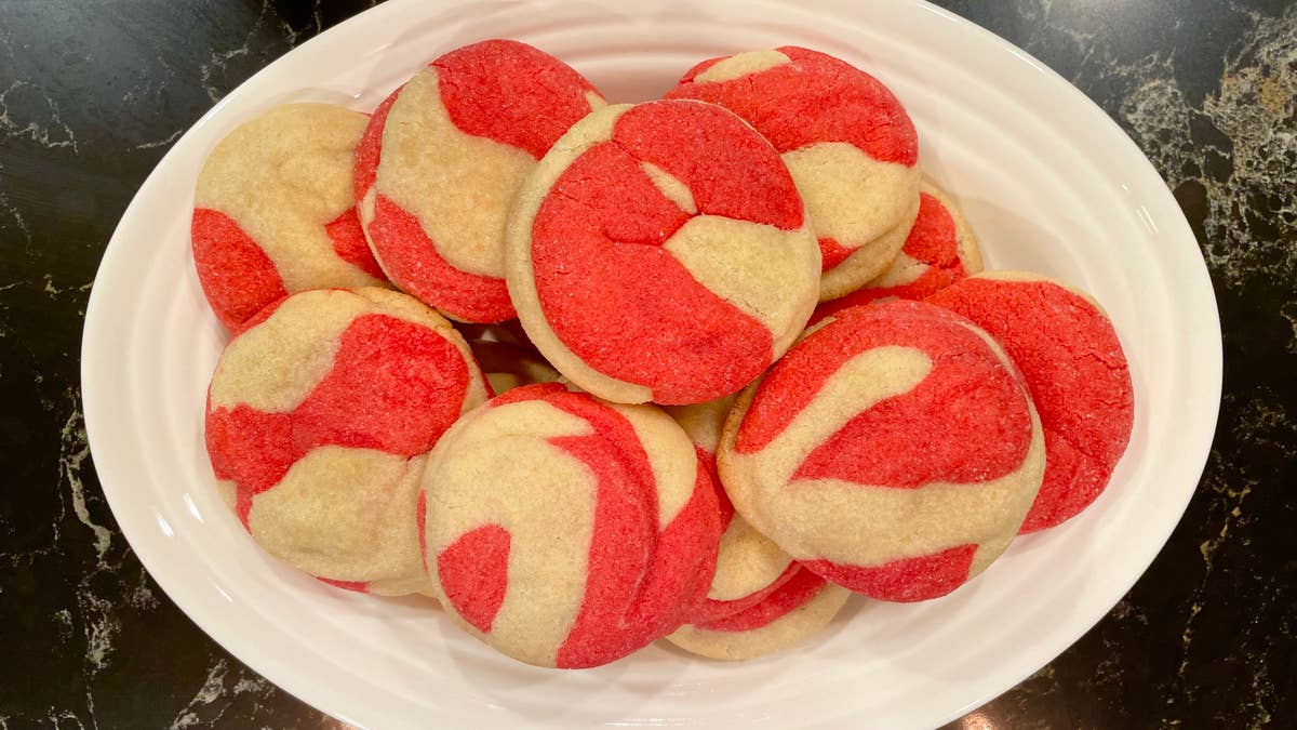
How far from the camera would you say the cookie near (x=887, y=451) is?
0.219 m
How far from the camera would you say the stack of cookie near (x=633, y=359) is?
0.219 m
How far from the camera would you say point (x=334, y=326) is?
0.236 m
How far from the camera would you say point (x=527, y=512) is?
0.219 m
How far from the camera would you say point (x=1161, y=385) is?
0.262 m
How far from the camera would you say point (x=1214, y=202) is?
0.318 m
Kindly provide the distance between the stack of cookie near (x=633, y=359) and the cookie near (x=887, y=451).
0.059 m
